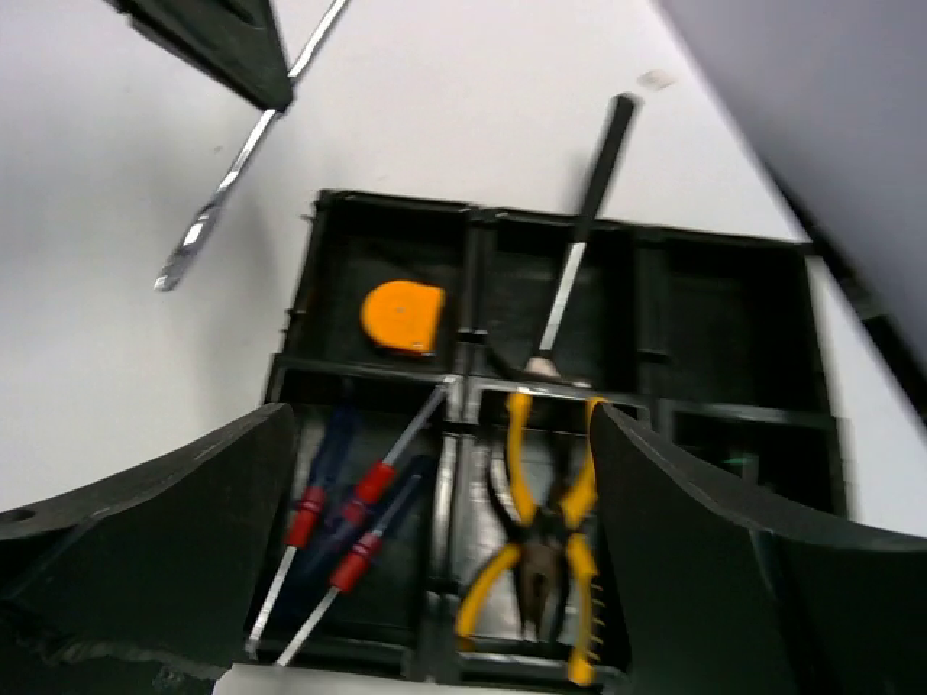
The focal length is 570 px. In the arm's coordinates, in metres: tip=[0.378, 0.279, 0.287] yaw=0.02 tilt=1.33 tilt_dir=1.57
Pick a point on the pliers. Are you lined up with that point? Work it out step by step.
Pliers: at (545, 543)
Going straight down, the gripper lands at: (424, 529)
Error right in the image: about 0.075 m
Error up in the image: about -0.002 m
Image right, in the arm's axes = (cos(yaw), sin(yaw)) = (cos(0.02), sin(0.02)) = (1.000, 0.020)
Image up, in the arm's axes = (-sin(yaw), cos(yaw)) = (-0.020, 1.000)
Move = error right * image right + error up * image up = 0.075 * (1.000, 0.020) + (-0.002) * (-0.020, 1.000) = (0.075, -0.001) m
New position = tip + move = (0.378, 0.279) + (0.075, -0.001) = (0.453, 0.278) m
Distance to move = sqrt(0.075^2 + (-0.001)^2) = 0.075 m
Lined up (within 0.02 m)? 0.075 >= 0.02, so no
